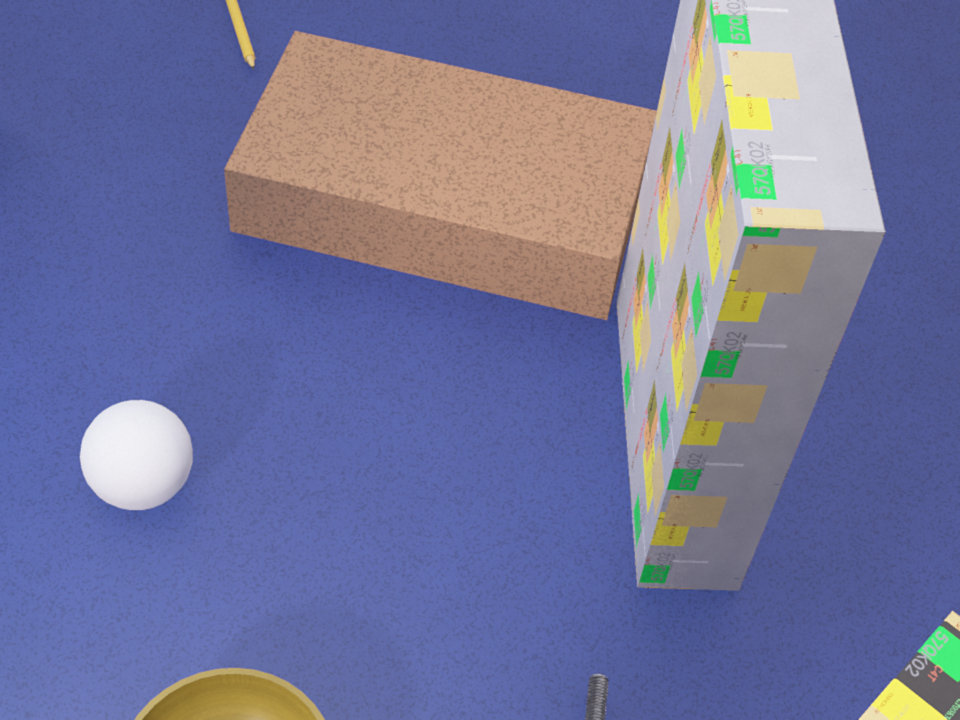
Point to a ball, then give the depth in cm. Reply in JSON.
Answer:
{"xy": [136, 455], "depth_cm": 75.3}

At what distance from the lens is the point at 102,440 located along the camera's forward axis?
2.483 feet

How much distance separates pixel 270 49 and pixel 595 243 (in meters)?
0.30

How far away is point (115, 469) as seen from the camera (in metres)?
0.75

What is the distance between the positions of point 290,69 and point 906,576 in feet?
1.54

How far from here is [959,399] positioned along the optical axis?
87.3 cm

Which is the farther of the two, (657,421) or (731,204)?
(657,421)

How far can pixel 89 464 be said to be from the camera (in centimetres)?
76.1

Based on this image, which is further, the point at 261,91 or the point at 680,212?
the point at 261,91

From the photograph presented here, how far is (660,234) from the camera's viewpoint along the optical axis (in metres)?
0.75

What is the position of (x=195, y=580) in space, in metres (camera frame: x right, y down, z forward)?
(-0.145, 0.113, 0.771)

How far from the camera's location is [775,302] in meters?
0.60

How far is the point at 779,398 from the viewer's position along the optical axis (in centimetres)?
65.1

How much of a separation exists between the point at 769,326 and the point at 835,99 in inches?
3.75

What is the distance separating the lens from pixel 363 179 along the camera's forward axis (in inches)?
34.42

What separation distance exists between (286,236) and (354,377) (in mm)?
108

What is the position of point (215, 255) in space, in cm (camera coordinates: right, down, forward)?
(-15.9, -6.3, 90.4)

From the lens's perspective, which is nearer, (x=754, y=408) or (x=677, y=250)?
(x=754, y=408)
